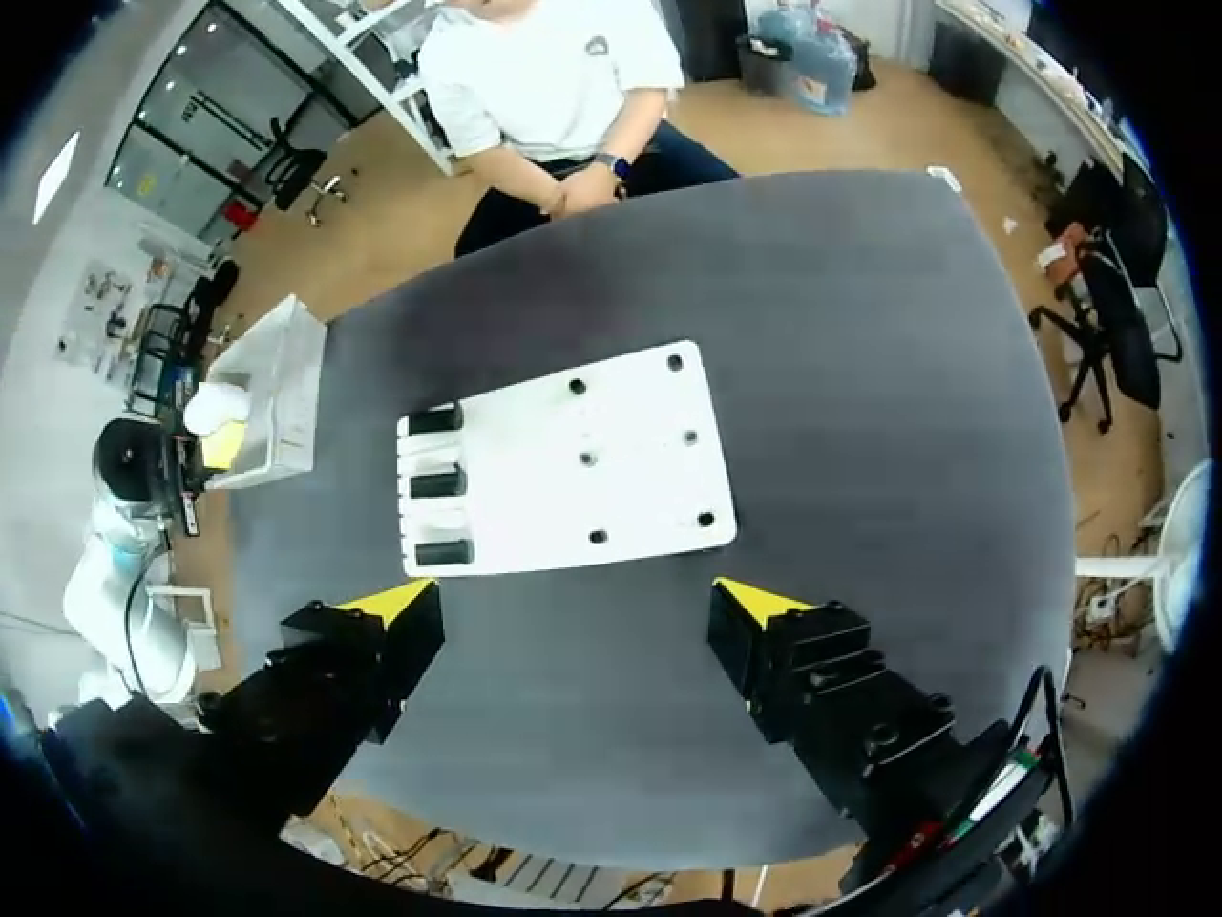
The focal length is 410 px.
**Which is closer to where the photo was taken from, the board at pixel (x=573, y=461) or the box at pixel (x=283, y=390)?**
The board

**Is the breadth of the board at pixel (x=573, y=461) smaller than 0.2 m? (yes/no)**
Yes

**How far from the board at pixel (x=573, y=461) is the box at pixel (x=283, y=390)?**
0.384 m

